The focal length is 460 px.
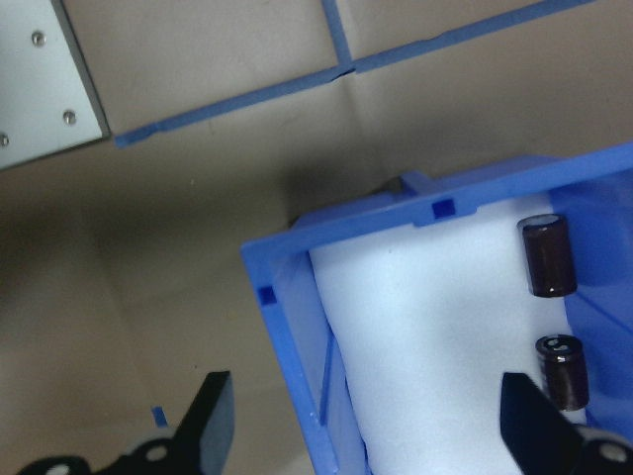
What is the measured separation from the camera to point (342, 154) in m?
0.35

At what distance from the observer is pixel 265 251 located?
8.78 inches

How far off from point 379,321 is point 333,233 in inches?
6.38

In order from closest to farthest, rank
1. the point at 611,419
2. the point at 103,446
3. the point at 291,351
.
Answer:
the point at 291,351 → the point at 611,419 → the point at 103,446

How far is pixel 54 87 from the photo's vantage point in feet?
1.13

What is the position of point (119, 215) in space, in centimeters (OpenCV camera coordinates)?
(-16.4, -1.8, 37.3)

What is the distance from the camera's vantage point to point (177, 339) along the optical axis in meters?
0.39

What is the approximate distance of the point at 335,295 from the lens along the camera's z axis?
0.35 meters

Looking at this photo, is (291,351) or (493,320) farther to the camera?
(493,320)

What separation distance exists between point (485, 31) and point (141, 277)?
32.6cm

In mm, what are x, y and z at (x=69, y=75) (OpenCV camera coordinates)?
(-188, -121, 341)

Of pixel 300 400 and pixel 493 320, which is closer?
pixel 300 400

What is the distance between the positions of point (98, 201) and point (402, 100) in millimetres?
253

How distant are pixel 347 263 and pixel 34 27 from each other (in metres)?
0.29

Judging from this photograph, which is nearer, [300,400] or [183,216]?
[300,400]

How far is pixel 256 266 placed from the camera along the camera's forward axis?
0.23 meters

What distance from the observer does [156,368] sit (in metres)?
0.40

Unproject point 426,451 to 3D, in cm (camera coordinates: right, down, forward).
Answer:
(8.7, 17.6, 37.6)

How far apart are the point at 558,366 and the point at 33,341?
1.413ft

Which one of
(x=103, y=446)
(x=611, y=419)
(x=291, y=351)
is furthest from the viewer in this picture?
(x=103, y=446)

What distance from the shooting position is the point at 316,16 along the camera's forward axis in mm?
330

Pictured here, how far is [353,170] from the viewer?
1.152ft

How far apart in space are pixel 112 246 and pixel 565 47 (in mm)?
377
